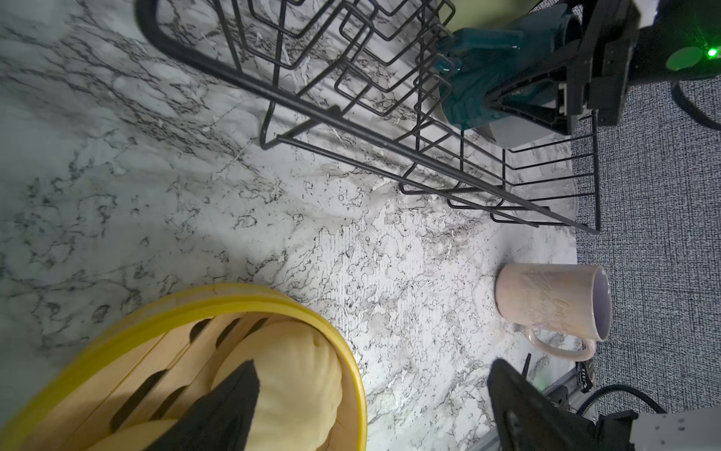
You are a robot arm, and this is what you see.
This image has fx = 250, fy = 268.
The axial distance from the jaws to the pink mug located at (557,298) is 18.3 cm.
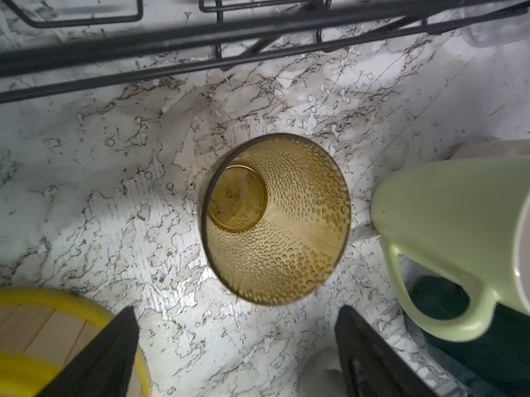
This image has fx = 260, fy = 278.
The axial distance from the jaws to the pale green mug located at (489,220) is 4.7 cm.
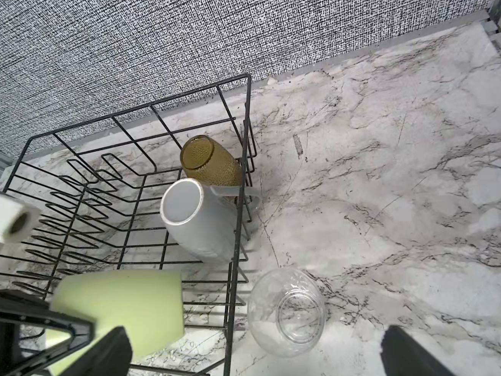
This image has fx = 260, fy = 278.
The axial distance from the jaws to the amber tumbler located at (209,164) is 24.2 cm.
